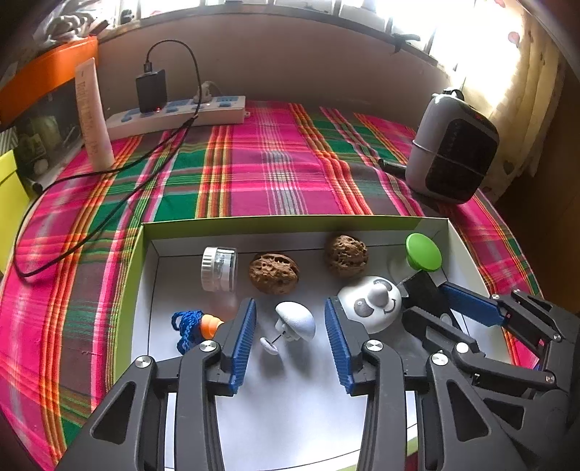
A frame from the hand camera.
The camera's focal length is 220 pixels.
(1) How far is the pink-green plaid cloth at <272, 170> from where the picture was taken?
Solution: Around 22 centimeters
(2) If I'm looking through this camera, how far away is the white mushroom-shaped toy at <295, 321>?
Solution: Around 11 centimeters
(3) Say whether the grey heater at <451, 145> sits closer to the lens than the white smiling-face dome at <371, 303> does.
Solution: Nope
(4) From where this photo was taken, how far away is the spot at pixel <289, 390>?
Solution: Around 10 centimeters
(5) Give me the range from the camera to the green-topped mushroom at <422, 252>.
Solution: Around 14 centimeters
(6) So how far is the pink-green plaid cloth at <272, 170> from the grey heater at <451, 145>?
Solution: Around 20 centimeters
